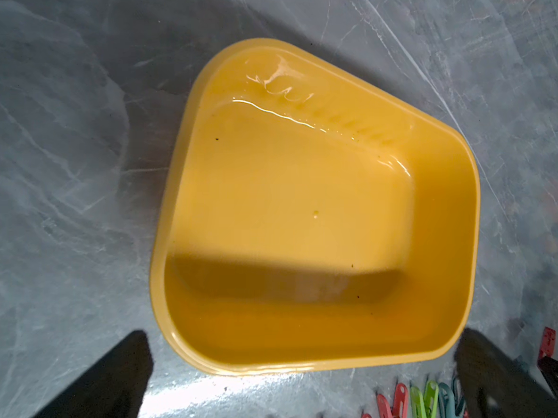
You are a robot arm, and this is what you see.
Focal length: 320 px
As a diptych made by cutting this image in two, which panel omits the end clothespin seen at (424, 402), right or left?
Left.
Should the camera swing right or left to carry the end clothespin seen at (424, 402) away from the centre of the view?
Left.
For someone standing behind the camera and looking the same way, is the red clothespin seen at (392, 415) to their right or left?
Right.
